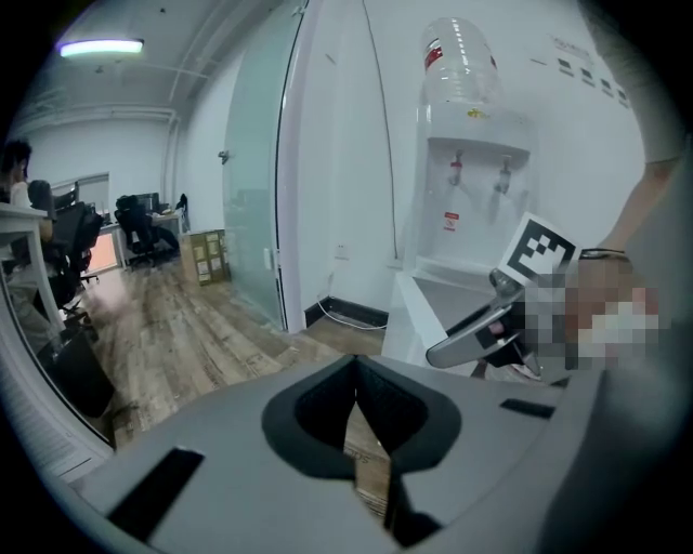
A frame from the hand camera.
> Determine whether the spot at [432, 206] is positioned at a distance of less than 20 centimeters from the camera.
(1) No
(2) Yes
1
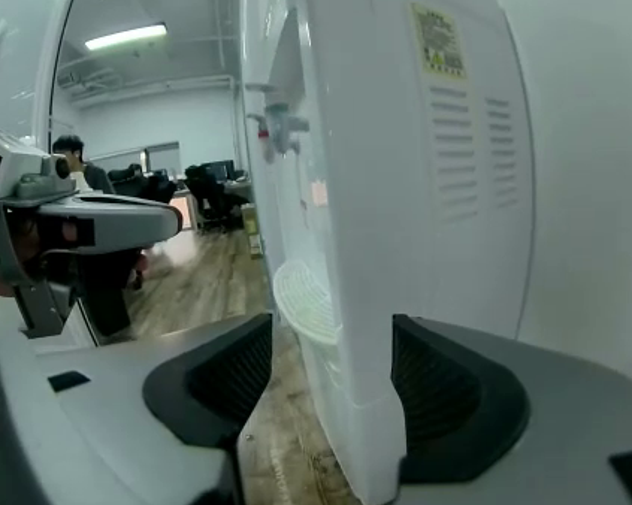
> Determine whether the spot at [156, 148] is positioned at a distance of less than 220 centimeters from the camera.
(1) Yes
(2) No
2
